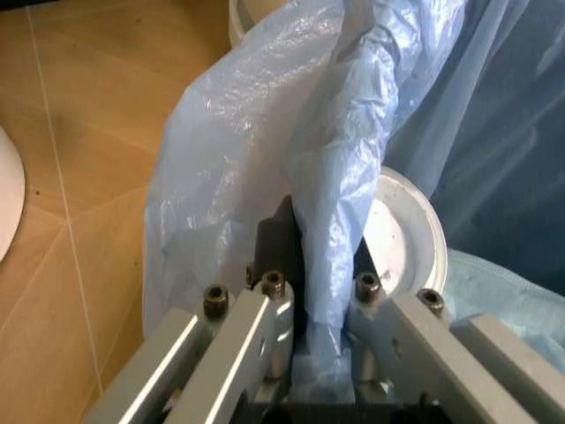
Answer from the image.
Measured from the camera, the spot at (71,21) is 61.8 cm away.
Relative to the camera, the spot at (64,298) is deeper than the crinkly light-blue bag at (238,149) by 24.7 cm.
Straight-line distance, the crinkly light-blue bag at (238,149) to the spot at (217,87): 2.9 cm.
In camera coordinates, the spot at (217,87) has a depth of 16.0 cm.
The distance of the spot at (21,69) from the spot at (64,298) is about 38.1 cm.
